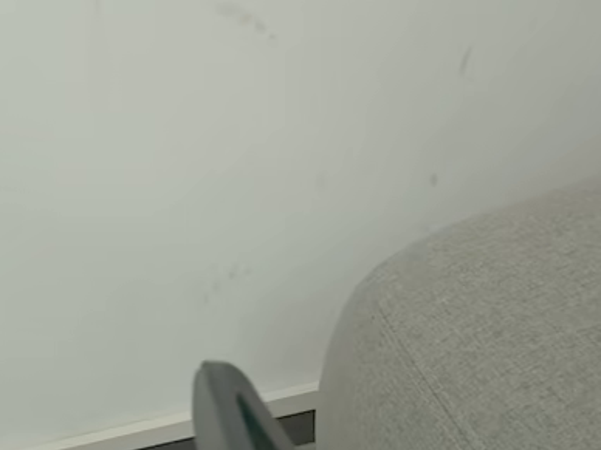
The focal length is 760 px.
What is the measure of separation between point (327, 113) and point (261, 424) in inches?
23.31

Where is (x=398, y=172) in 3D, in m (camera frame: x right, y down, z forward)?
(0.078, -0.043, 0.715)

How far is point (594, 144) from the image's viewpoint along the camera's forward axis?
0.749 m

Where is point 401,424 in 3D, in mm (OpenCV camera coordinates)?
(47, 94, 379)

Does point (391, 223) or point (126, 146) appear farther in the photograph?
point (391, 223)

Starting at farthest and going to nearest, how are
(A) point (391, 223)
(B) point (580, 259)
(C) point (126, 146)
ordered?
(A) point (391, 223) → (C) point (126, 146) → (B) point (580, 259)

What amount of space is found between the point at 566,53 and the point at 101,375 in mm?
478

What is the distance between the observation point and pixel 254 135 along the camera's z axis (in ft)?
2.186

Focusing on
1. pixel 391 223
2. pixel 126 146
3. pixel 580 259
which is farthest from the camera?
pixel 391 223

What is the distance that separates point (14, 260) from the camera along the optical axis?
0.653 m

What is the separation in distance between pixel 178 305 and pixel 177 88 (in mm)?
202

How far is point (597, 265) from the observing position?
0.393m

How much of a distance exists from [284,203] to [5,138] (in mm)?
248

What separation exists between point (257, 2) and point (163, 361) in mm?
334

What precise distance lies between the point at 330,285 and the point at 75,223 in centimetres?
24.5

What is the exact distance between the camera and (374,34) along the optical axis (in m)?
0.659

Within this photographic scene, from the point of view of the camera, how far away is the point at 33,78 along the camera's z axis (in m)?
0.597

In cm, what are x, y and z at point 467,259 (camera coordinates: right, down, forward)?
(8.1, 1.9, 43.4)

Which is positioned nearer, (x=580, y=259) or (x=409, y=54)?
(x=580, y=259)

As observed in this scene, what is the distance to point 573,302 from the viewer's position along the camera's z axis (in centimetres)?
37.3

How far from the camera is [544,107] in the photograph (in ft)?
2.373

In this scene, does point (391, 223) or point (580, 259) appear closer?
point (580, 259)

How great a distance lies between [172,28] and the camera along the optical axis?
0.614 metres
